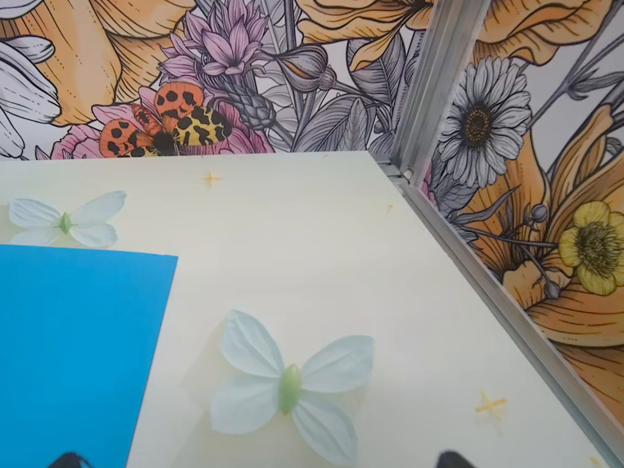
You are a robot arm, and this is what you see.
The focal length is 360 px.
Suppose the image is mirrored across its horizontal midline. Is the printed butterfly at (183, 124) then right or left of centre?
Left.
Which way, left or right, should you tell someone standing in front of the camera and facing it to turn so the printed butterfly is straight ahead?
Right.
